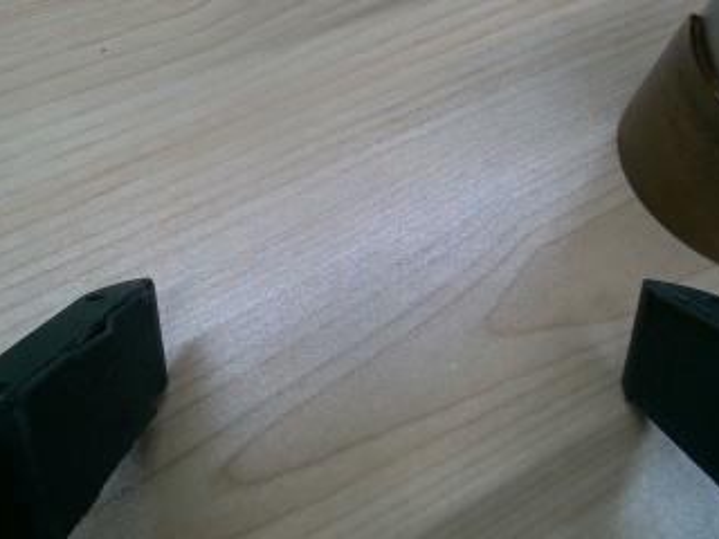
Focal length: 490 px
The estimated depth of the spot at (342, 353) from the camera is 0.101 m.
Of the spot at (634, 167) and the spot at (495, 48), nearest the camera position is the spot at (634, 167).
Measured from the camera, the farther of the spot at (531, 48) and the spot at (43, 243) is the spot at (531, 48).
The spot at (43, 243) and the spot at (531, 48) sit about 0.140 m from each other.
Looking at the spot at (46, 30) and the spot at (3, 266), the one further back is the spot at (46, 30).
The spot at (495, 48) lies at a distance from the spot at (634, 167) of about 0.053 m.
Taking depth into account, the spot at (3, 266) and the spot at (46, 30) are 0.079 m apart.
